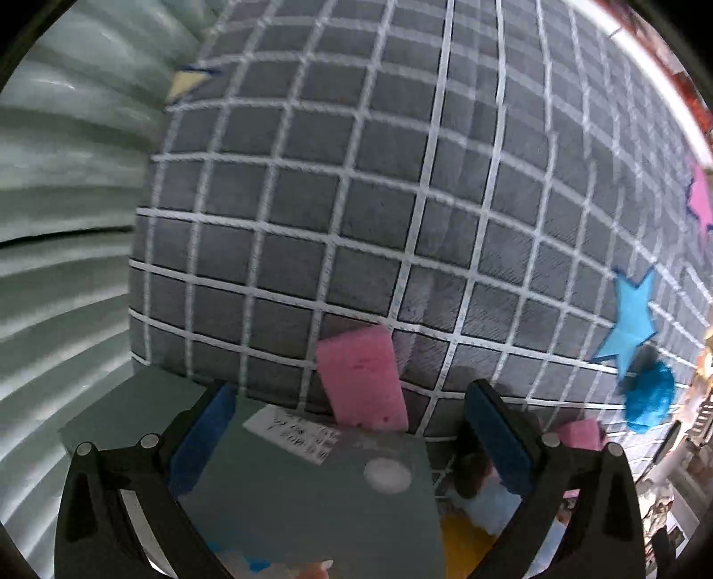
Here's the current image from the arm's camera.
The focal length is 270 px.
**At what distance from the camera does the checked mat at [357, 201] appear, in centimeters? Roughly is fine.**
~16 cm.

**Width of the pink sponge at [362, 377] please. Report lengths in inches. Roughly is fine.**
~2 in.

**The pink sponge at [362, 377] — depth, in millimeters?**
~172 mm.

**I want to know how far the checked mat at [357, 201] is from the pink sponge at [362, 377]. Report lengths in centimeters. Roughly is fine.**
~11 cm.

